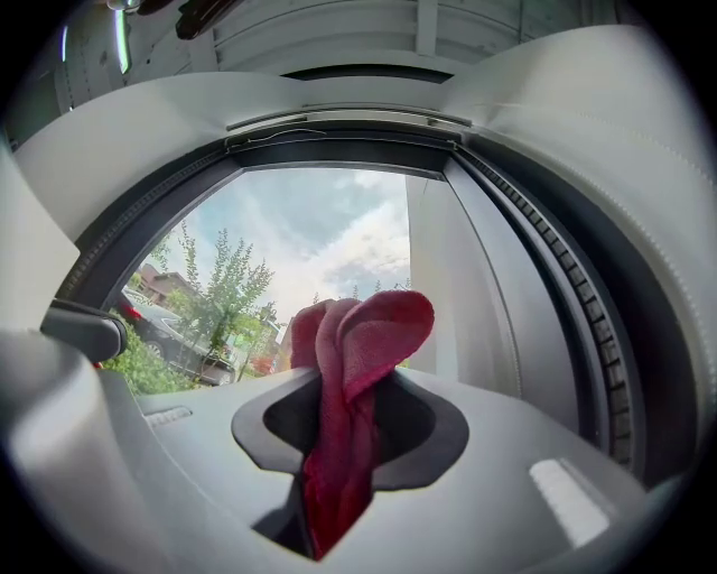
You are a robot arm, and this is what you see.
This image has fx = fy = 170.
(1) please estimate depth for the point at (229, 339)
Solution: Approximately 2.6 meters.
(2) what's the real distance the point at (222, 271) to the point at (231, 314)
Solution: Just about 0.8 meters.
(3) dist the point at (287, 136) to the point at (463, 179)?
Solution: It comes to 0.4 meters.
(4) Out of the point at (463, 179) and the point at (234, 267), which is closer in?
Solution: The point at (463, 179) is in front.
